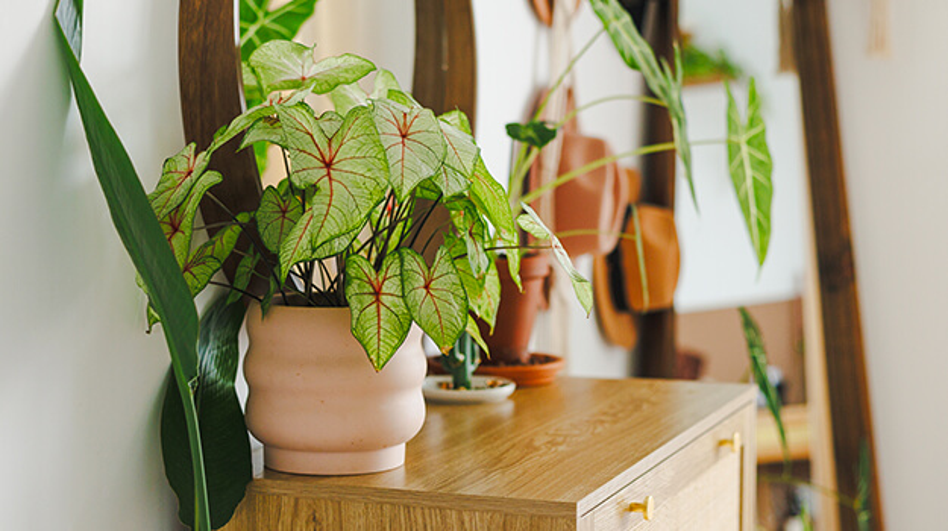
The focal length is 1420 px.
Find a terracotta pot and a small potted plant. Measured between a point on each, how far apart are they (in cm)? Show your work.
Terracotta pot: pixel (328, 393), depth ≈ 132.6 cm
Small potted plant: pixel (346, 257), depth ≈ 131.8 cm
Offset in the image plane ≈ 12.9 cm
Depth offset = 132.6 - 131.8 = 0.8 cm
Total distance = √(offset in the image plane² + depth offset²) = √(12.9² + 0.8²) = 12.9 cm
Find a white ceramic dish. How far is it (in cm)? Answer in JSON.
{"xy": [467, 395], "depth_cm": 170.5}
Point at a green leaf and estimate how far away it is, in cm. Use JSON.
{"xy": [751, 170], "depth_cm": 183.8}
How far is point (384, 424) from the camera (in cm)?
134.2
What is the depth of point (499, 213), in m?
1.331
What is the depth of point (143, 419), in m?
1.352
